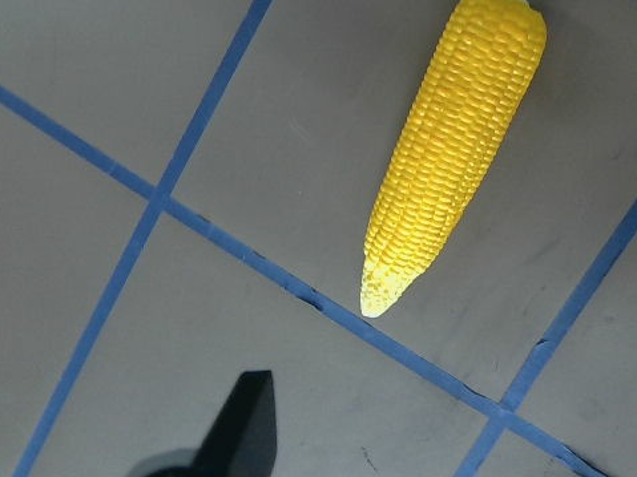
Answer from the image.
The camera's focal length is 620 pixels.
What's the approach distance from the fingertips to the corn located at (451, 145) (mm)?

142

